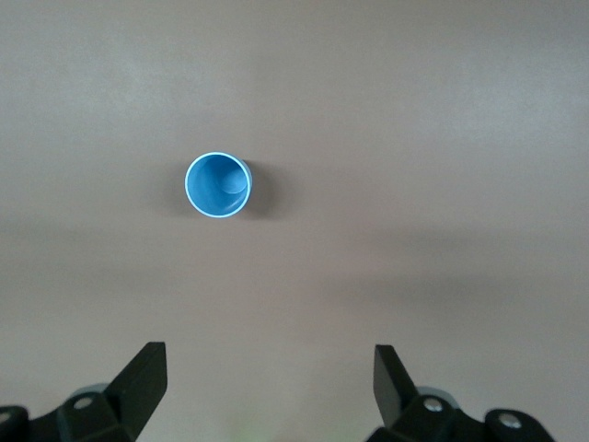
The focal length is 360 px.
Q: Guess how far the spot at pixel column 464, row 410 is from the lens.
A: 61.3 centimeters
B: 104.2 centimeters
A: A
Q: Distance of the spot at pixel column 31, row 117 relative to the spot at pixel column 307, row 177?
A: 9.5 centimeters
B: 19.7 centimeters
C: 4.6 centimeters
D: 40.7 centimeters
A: D
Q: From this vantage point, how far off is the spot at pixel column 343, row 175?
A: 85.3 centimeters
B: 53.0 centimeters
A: B
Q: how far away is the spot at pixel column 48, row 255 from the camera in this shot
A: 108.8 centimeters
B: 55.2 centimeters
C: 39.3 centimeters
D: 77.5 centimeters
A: B
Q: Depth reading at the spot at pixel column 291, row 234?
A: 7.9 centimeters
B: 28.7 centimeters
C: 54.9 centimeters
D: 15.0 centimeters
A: C
